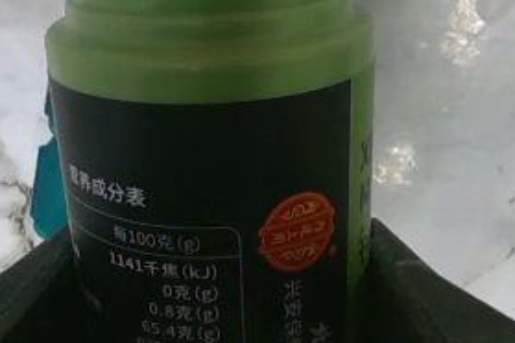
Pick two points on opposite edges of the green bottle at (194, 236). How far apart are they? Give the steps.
True span ≈ 4.5 cm
Endpoints: (72, 236), (368, 236)
Span in the image = 368 − 72 = 296 px
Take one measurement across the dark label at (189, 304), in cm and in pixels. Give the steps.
True span ≈ 3.9 cm
Endpoints: (92, 307), (348, 300)
Span in the image = √((348 − 92)² + (307 − 300)²) = 256 px
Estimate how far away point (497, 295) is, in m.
0.197
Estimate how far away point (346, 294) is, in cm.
11.0
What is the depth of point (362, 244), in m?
0.113
